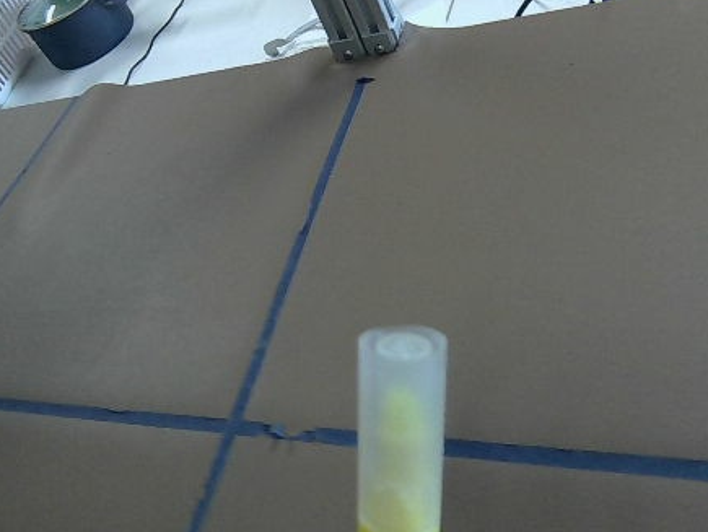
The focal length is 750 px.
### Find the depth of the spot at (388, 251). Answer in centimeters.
52.8

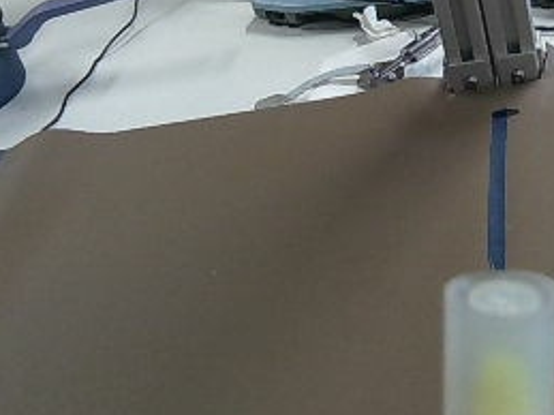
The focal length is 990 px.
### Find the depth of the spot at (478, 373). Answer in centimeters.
13.5

